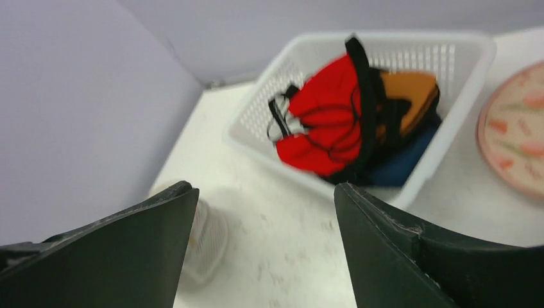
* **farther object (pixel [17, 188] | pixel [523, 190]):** pixel [17, 188]
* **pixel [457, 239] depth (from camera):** 0.072 m
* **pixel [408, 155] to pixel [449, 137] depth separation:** 0.064 m
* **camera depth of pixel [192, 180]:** 0.657 m
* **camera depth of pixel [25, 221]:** 0.568 m
